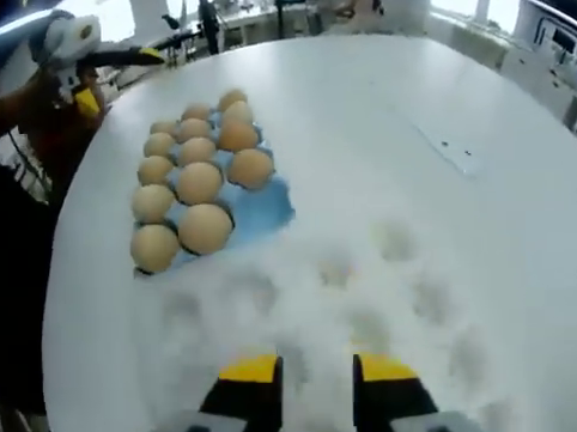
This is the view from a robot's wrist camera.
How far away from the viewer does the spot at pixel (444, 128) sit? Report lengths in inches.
~11.7 in
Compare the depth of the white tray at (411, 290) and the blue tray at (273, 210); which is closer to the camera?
The white tray
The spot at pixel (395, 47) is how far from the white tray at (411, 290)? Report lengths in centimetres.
~76.2 cm
